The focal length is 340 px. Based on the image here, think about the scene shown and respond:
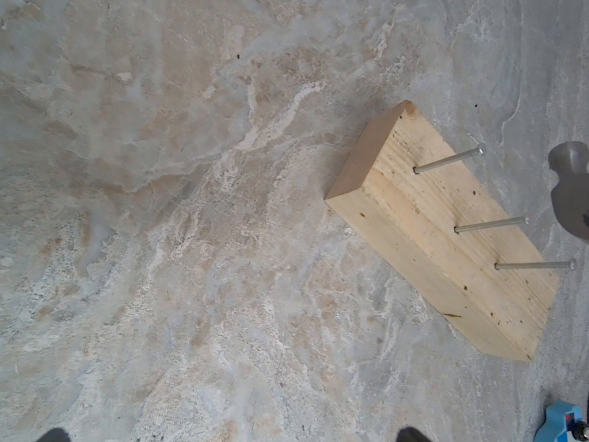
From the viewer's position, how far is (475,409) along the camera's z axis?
12.21 inches

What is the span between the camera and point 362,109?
0.29 m

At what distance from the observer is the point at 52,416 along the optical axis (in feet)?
0.49

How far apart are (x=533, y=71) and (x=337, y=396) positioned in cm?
37.4

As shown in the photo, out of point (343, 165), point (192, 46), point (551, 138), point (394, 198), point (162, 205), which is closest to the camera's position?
point (162, 205)

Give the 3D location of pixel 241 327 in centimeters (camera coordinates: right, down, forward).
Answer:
(-3.6, 6.5, 21.1)

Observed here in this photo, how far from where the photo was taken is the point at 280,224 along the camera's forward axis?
0.24 meters

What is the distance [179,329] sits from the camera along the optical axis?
190 mm

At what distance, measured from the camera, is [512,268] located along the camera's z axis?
0.29 m

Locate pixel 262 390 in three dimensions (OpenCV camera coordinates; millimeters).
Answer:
(-22, 104, 212)

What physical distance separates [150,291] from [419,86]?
27.6 cm

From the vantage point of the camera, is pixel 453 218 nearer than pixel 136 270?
No

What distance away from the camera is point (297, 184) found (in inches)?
9.75

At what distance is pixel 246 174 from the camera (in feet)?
0.74

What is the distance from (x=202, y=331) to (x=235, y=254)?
50mm

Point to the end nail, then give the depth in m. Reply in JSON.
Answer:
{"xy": [531, 265], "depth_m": 0.299}

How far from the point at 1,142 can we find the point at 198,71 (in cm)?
12.1

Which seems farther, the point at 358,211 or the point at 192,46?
the point at 358,211
